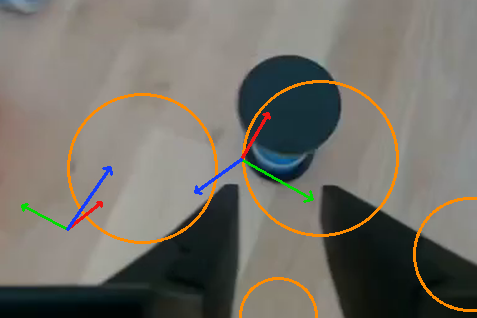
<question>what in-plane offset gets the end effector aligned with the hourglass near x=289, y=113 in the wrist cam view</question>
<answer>1.1 cm right, 0.2 cm up</answer>
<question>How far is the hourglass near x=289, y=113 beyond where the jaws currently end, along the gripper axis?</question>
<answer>about 7.0 cm</answer>
